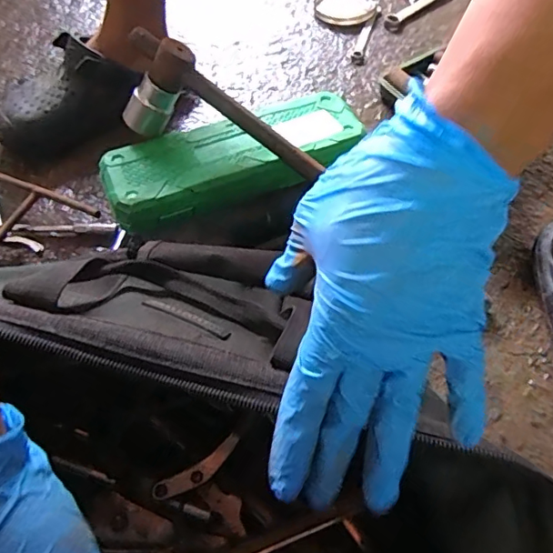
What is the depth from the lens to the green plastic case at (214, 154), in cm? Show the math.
Opposite edges: (105, 198), (360, 120)
Real span across the line of sight ≈ 29.4 cm
Span in pixels = √((360 - 105)² + (198 - 120)²) = 267 px
Focal length ≈ 520 px
Depth = focal length · real span / span in pixels = 520 · 29.4 / 267 = 57.3 cm
